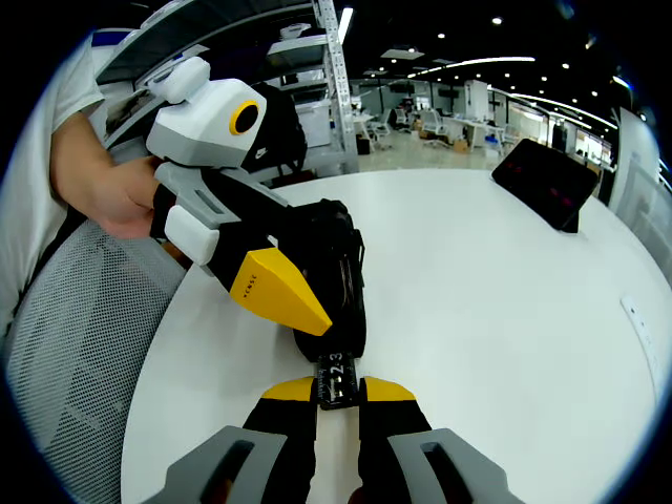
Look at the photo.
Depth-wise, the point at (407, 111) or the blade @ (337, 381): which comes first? the blade @ (337, 381)
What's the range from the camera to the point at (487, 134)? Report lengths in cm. roughly 290.5 cm
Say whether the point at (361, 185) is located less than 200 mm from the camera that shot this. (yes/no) no
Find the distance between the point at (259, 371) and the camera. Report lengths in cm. roughly 14.4 cm
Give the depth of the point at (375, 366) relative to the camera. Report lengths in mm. roughly 140 mm
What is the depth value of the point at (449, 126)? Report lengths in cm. roughly 316.8 cm
